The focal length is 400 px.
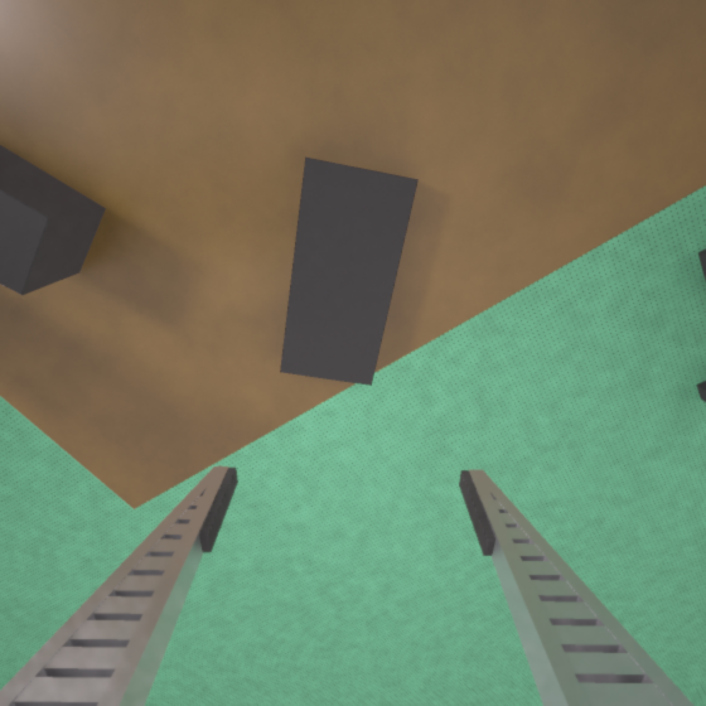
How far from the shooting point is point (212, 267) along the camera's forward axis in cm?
33.6

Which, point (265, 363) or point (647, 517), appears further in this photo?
point (647, 517)

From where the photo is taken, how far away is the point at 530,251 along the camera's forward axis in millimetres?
336

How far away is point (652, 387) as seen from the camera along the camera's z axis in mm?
1381

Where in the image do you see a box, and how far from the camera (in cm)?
(344, 269), 31.7 cm

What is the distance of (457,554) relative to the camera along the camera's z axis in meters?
1.700

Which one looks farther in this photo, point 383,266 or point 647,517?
point 647,517

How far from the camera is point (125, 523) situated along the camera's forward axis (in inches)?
62.39

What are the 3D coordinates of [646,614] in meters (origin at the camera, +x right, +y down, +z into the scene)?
(1.381, 1.232, 1.900)

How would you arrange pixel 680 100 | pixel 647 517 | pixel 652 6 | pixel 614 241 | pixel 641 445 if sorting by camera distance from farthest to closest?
pixel 647 517 > pixel 641 445 > pixel 614 241 > pixel 680 100 > pixel 652 6

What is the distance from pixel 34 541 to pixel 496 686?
2.318 m

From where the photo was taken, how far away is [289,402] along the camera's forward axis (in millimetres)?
392

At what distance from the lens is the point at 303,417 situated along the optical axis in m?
1.399

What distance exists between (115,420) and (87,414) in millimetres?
26

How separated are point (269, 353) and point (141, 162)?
7.02 inches

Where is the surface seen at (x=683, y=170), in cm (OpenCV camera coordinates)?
(25.7, -14.1, 31.3)

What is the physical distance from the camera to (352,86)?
0.285 m

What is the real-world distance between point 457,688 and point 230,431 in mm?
2505
